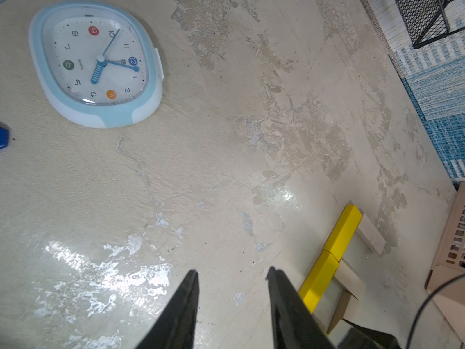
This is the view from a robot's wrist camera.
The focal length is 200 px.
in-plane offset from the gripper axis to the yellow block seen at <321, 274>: 13.2 centimetres to the right, then 19.5 centimetres down
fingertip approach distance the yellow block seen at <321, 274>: 14.8 centimetres
